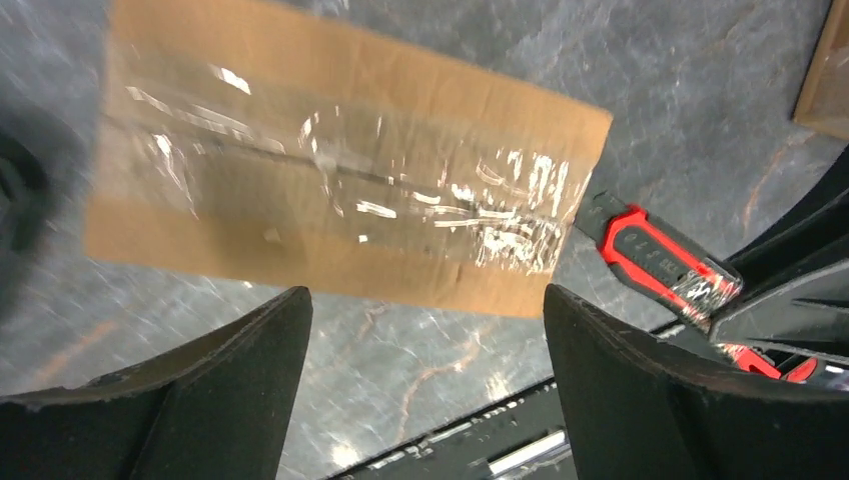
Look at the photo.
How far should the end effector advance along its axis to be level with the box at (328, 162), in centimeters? ~4.0 cm.
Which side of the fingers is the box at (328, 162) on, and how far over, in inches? Left 1.4 in.
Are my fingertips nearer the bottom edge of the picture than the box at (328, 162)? Yes.
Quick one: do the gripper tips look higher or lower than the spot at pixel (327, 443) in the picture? Higher.
